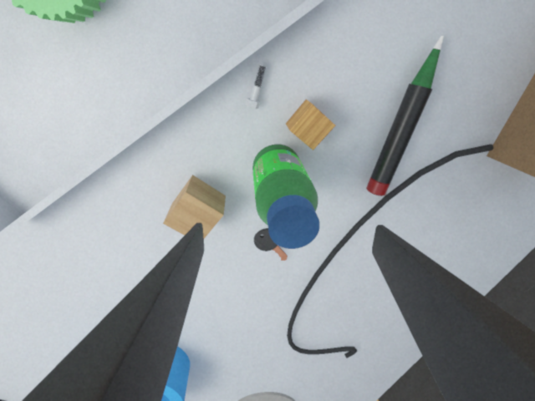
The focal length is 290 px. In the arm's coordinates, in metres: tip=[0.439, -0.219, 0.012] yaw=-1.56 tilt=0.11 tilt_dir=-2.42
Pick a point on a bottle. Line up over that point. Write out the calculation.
Bottle: pixel (285, 196)
Spot straight below the gripper: (284, 217)
Error right in the picture ~ 0.002 m
Error up in the picture ~ 0.007 m
Picture right, in the arm's axes = (cos(yaw), sin(yaw)) = (cos(-1.56), sin(-1.56)) = (0.011, -1.000)
Picture up, in the arm's axes = (-sin(yaw), cos(yaw)) = (1.000, 0.011)
Move = error right * picture right + error up * picture up = 0.002 * (0.011, -1.000) + 0.007 * (1.000, 0.011) = (0.007, -0.002) m
New position = tip + move = (0.439, -0.219) + (0.007, -0.002) = (0.446, -0.221) m
Length of the move = sqrt(0.007**2 + (-0.002)**2) = 0.007 m
Lined up before the move (within 0.02 m)? 0.007 < 0.02, so yes
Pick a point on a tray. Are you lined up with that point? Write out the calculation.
Tray: pixel (60, 90)
Spot straight below the gripper: (284, 217)
Error right in the picture ~ -0.152 m
Error up in the picture ~ 0.056 m
Picture right, in the arm's axes = (cos(yaw), sin(yaw)) = (cos(-1.56), sin(-1.56)) = (0.011, -1.000)
Picture up, in the arm's axes = (-sin(yaw), cos(yaw)) = (1.000, 0.011)
Move = error right * picture right + error up * picture up = -0.152 * (0.011, -1.000) + 0.056 * (1.000, 0.011) = (0.054, 0.153) m
New position = tip + move = (0.439, -0.219) + (0.054, 0.153) = (0.493, -0.066) m
Length of the move = sqrt(0.054**2 + 0.153**2) = 0.162 m
Lined up (within 0.02 m)? 0.162 >= 0.02, so no
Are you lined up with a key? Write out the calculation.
Key: pixel (267, 243)
Spot straight below the gripper: (284, 217)
Error right in the picture ~ 0.001 m
Error up in the picture ~ -0.086 m
Picture right, in the arm's axes = (cos(yaw), sin(yaw)) = (cos(-1.56), sin(-1.56)) = (0.011, -1.000)
Picture up, in the arm's axes = (-sin(yaw), cos(yaw)) = (1.000, 0.011)
Move = error right * picture right + error up * picture up = 0.001 * (0.011, -1.000) + (-0.086) * (1.000, 0.011) = (-0.086, -0.002) m
New position = tip + move = (0.439, -0.219) + (-0.086, -0.002) = (0.353, -0.221) m
Length of the move = sqrt((-0.086)**2 + (-0.002)**2) = 0.086 m
Lined up (within 0.02 m)? 0.086 >= 0.02, so no
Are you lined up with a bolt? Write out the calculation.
Bolt: pixel (256, 89)
Spot straight below the gripper: (284, 217)
Error right in the picture ~ -0.011 m
Error up in the picture ~ 0.058 m
Picture right, in the arm's axes = (cos(yaw), sin(yaw)) = (cos(-1.56), sin(-1.56)) = (0.011, -1.000)
Picture up, in the arm's axes = (-sin(yaw), cos(yaw)) = (1.000, 0.011)
Move = error right * picture right + error up * picture up = -0.011 * (0.011, -1.000) + 0.058 * (1.000, 0.011) = (0.058, 0.012) m
New position = tip + move = (0.439, -0.219) + (0.058, 0.012) = (0.497, -0.207) m
Length of the move = sqrt(0.058**2 + 0.012**2) = 0.059 m
Lined up (within 0.02 m)? 0.059 >= 0.02, so no
